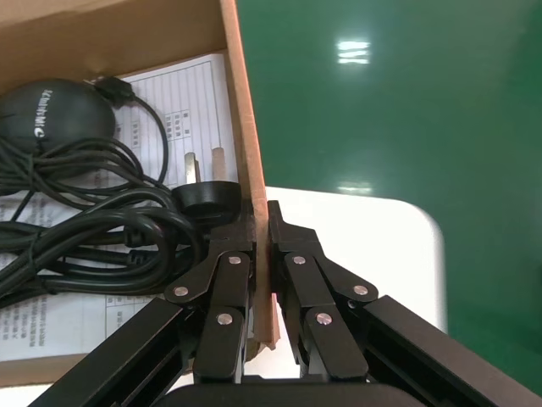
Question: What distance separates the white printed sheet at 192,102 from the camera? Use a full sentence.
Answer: Measured from the camera, the white printed sheet at 192,102 is 9.5 inches away.

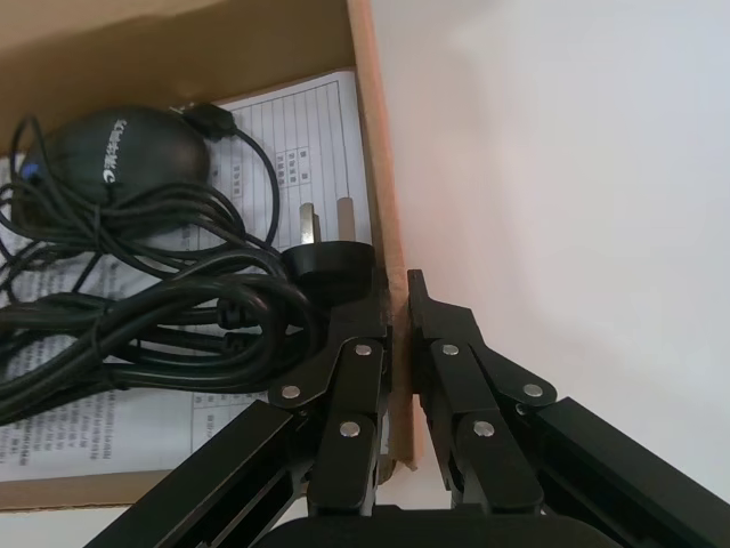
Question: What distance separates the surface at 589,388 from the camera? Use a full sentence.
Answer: Measured from the camera, the surface at 589,388 is 7.2 inches away.

